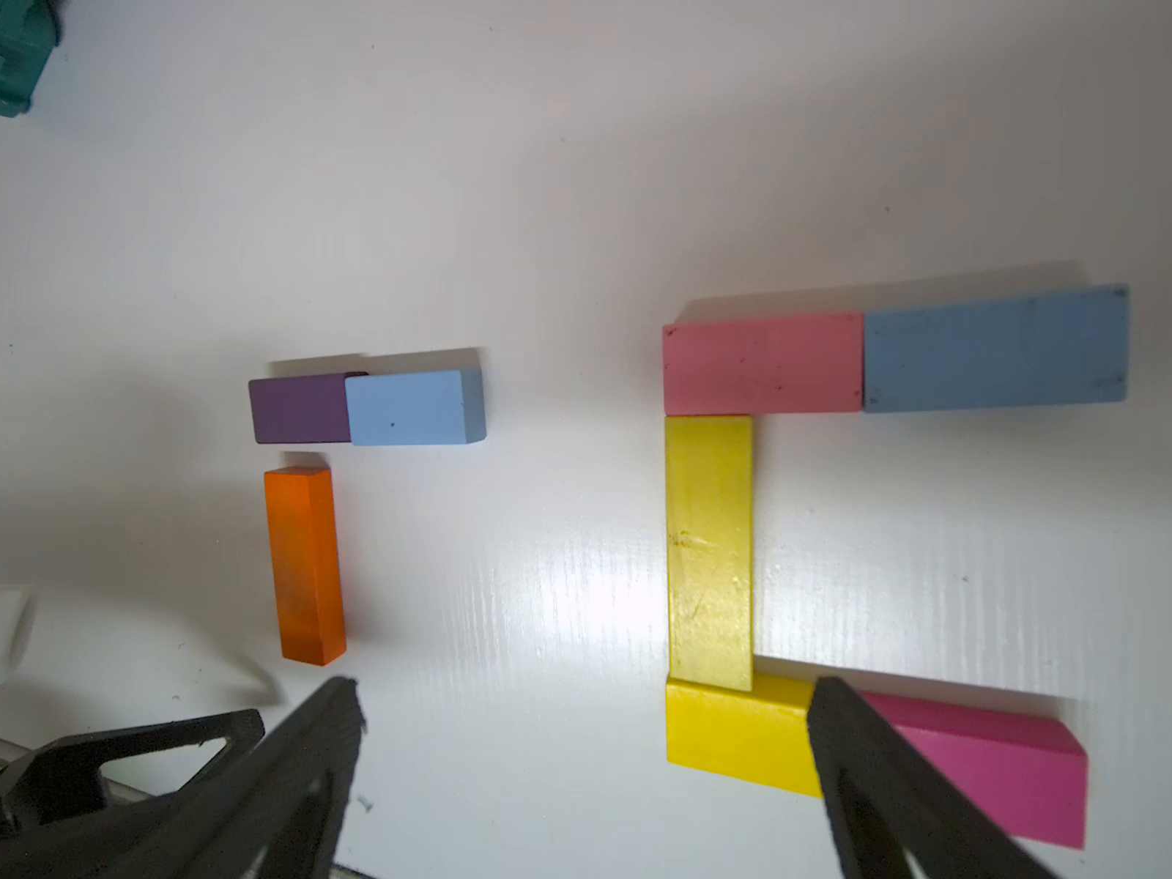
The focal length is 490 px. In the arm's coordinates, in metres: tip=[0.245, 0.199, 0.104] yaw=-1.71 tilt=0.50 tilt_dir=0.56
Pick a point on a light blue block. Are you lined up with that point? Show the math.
Light blue block: pixel (414, 407)
Going straight down, the gripper lands at: (658, 564)
Error right in the picture ≈ -0.101 m
Error up in the picture ≈ 0.052 m
Picture right, in the arm's axes = (cos(yaw), sin(yaw)) = (cos(-1.71), sin(-1.71)) = (-0.139, -0.990)
Picture up, in the arm's axes = (-sin(yaw), cos(yaw)) = (0.990, -0.139)
Move = error right × picture right + error up × picture up = -0.101 × (-0.139, -0.990) + 0.052 × (0.990, -0.139) = (0.066, 0.093) m
Target = tip + move = (0.245, 0.199) + (0.066, 0.093) = (0.311, 0.292) m
Distance to move = √(0.066² + 0.093²) = 0.114 m
Lined up (within 0.02 m)? 0.114 ≥ 0.02, so no
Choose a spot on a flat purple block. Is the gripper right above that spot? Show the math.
Flat purple block: pixel (300, 409)
Going straight down, the gripper lands at: (658, 564)
Error right in the picture ≈ -0.163 m
Error up in the picture ≈ 0.050 m
Picture right, in the arm's axes = (cos(yaw), sin(yaw)) = (cos(-1.71), sin(-1.71)) = (-0.139, -0.990)
Picture up, in the arm's axes = (-sin(yaw), cos(yaw)) = (0.990, -0.139)
Move = error right × picture right + error up × picture up = -0.163 × (-0.139, -0.990) + 0.050 × (0.990, -0.139) = (0.072, 0.154) m
Target = tip + move = (0.245, 0.199) + (0.072, 0.154) = (0.317, 0.353) m
Distance to move = √(0.072² + 0.154²) = 0.170 m
Lined up (within 0.02 m)? 0.170 ≥ 0.02, so no
